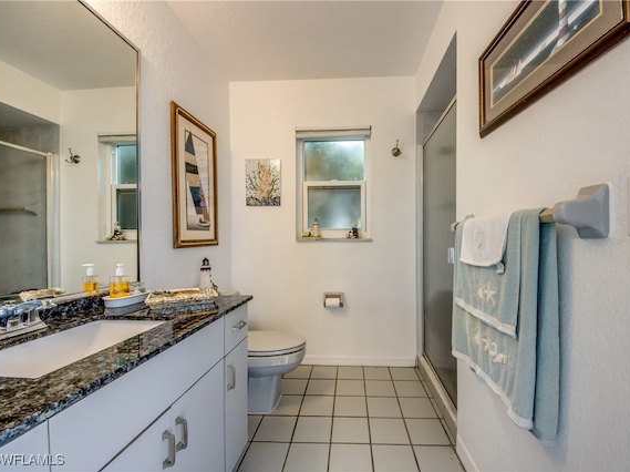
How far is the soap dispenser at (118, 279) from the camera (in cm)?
114.5
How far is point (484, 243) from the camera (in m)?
0.892
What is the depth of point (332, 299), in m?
2.215
